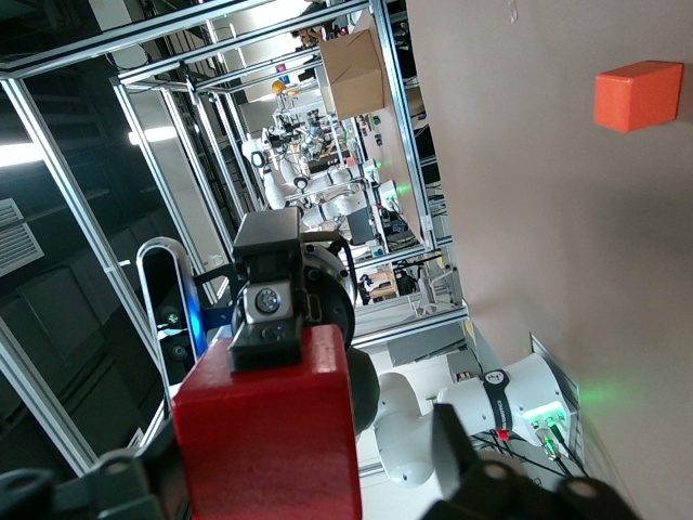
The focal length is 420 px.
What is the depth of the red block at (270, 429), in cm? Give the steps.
Actual span ≈ 5.1 cm
Opposite edges: (177, 440), (352, 421)
Span in pixels = √((352 − 177)² + (440 − 421)²) = 176 px
Distance = focal length × actual span / span in pixels = 420 × 5.1 / 176 = 12.2 cm
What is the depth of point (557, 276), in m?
0.743
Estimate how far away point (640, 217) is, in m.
0.480
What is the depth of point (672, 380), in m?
0.502
